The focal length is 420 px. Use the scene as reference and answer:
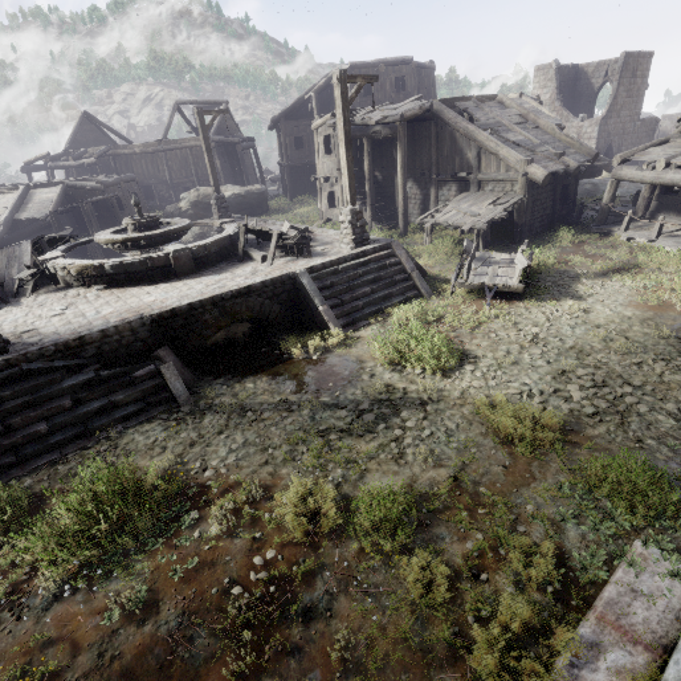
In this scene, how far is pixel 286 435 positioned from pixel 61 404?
451 centimetres

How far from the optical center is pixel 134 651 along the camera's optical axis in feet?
15.5

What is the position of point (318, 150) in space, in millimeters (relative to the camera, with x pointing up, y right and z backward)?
(10670, -1200, -24613)

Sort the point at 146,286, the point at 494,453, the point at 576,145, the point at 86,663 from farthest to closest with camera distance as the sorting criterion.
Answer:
the point at 576,145 > the point at 146,286 > the point at 494,453 > the point at 86,663

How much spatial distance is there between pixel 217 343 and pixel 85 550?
6.65m

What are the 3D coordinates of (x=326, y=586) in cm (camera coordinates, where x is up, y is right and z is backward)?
(-312, -17, -522)

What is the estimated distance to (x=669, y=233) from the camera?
16.2 meters

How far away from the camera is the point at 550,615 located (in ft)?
14.8

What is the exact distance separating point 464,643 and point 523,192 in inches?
692

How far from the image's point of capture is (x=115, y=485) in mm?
6711

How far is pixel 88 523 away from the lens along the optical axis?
19.8 ft

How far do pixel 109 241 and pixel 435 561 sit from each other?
13.1m

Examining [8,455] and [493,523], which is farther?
[8,455]

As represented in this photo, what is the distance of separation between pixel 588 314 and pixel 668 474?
615cm

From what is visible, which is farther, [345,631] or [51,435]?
[51,435]

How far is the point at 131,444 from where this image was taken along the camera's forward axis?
8.09 metres

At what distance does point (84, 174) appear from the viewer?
130 ft

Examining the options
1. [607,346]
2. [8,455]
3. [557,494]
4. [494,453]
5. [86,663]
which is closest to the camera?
[86,663]

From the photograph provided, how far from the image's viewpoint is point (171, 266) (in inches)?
502

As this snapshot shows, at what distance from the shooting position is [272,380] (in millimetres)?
9750

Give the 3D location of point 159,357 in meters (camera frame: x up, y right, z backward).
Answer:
(-0.39, -4.05, -9.61)

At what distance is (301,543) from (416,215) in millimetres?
20249

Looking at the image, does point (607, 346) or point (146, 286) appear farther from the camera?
point (146, 286)
